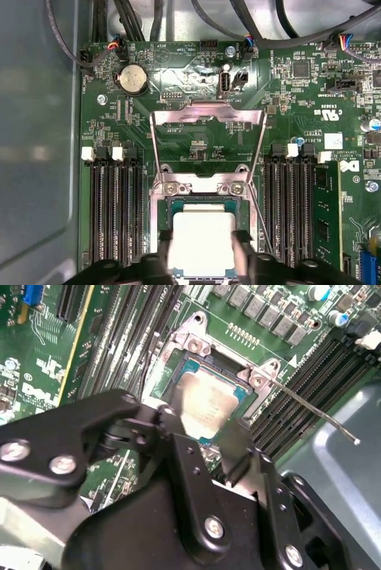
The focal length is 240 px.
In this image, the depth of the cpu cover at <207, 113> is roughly 12.8 cm.
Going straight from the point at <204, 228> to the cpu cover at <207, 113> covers 7.9 cm.
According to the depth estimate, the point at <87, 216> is 17.1 cm from the camera.
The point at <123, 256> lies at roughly 16.9 cm from the camera.
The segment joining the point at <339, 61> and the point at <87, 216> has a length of 21.6 cm.
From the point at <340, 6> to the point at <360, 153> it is 12.0 cm.
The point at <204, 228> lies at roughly 16.0 cm from the camera.
